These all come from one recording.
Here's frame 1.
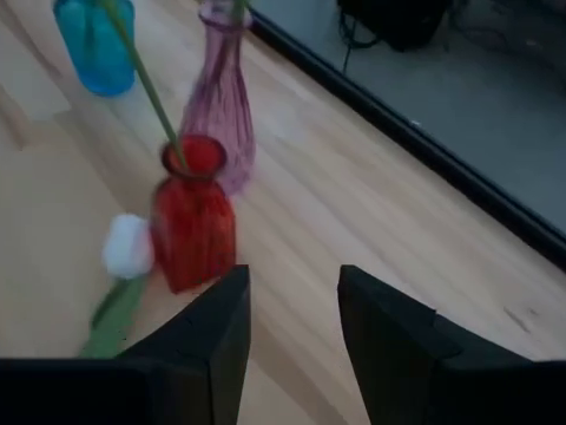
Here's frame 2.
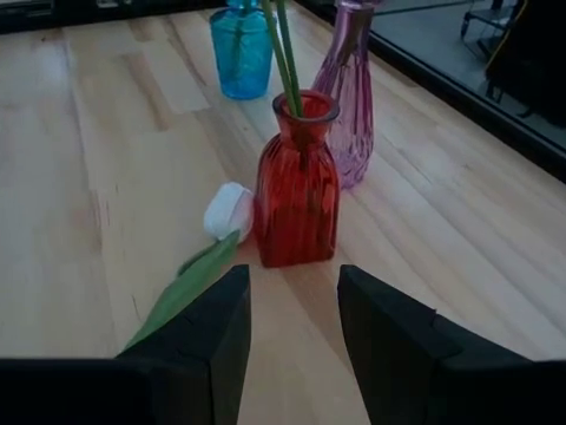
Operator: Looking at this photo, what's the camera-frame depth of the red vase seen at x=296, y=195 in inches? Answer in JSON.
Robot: {"result_in": 9.2}
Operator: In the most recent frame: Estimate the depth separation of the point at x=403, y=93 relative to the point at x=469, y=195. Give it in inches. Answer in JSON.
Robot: {"result_in": 4.7}
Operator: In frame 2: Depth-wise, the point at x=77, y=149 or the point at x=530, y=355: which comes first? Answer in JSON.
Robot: {"result": "point at x=530, y=355"}
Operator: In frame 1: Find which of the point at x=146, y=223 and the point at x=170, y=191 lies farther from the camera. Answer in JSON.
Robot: {"result": "point at x=146, y=223"}
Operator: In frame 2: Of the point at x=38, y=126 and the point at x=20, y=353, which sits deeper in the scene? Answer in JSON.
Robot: {"result": "point at x=38, y=126"}
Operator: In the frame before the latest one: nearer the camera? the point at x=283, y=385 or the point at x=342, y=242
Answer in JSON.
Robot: {"result": "point at x=283, y=385"}
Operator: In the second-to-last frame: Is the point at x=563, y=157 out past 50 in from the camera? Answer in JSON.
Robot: {"result": true}
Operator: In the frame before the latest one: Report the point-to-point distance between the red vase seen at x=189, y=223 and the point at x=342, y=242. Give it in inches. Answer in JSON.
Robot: {"result_in": 5.7}
